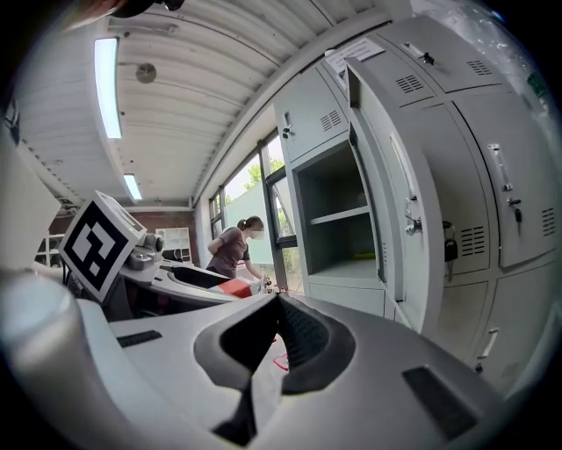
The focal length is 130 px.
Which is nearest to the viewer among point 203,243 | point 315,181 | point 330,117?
point 330,117

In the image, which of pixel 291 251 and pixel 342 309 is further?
pixel 291 251

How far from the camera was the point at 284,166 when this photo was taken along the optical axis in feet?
4.784

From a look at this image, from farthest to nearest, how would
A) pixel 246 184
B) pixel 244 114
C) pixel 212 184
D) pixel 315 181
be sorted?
pixel 212 184 → pixel 246 184 → pixel 244 114 → pixel 315 181

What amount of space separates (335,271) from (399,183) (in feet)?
1.267

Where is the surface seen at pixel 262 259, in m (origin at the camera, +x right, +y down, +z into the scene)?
(-0.283, 0.490, 1.947)

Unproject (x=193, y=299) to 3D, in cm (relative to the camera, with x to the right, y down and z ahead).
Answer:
(-7.6, 6.2, 9.4)

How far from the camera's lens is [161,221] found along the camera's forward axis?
10.648 ft

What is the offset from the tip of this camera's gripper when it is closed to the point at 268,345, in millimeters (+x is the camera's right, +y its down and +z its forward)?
(-3, 39, -24)

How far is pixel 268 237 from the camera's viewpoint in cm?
180.0

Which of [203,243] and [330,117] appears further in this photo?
[203,243]

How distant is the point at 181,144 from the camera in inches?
69.33

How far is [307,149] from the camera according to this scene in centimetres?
44.5

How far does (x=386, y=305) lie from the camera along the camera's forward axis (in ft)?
0.903

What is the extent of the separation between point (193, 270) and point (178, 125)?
7.921ft

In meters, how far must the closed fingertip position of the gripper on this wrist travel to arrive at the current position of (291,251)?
1.451

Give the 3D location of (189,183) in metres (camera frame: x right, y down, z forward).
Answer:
(-2.478, -1.187, 3.071)

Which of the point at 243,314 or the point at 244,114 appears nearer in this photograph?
the point at 243,314

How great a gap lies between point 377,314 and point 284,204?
1416 mm

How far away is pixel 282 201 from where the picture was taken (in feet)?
5.301

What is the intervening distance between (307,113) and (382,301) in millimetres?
694

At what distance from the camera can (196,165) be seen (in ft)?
8.149

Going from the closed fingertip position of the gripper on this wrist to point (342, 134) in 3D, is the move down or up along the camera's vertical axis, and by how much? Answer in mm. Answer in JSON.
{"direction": "up", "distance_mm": 346}

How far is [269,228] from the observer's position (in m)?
1.642

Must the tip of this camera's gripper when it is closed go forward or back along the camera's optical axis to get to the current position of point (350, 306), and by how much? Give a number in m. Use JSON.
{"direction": "forward", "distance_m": 0.245}

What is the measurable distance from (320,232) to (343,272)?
20.4cm

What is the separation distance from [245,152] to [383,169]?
91.85 inches
